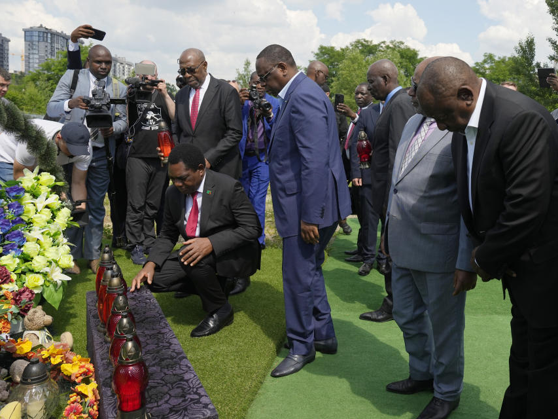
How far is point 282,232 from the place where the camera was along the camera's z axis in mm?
3831

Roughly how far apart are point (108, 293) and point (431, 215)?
6.87ft

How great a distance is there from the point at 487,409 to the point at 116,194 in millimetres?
5631

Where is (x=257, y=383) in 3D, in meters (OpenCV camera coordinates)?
(-0.15, 1.22, 3.67)

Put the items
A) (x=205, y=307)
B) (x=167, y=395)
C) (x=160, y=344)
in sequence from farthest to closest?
(x=205, y=307) → (x=160, y=344) → (x=167, y=395)

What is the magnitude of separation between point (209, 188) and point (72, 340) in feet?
5.33

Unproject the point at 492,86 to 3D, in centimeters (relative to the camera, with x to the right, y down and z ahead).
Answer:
(95, -55, 231)

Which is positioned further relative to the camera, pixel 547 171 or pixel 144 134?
pixel 144 134

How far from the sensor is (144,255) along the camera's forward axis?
6.88 meters

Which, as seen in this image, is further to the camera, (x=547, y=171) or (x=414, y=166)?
(x=414, y=166)

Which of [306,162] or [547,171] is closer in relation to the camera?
[547,171]

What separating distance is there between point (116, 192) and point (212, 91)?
98.5 inches

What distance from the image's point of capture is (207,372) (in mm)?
3817

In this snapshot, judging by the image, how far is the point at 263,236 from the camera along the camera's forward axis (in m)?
7.06

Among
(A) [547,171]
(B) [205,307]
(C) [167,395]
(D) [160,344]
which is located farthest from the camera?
(B) [205,307]

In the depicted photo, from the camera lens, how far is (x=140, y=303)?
4.13 metres

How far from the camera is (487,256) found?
2344mm

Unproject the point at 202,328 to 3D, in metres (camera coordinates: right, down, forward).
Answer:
(-0.65, 1.02, 4.49)

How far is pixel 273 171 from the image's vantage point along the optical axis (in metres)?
3.89

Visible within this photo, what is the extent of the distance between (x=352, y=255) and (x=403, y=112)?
3.47 m

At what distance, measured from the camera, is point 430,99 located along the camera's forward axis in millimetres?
2298

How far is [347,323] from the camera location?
16.1ft

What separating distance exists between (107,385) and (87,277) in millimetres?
3463
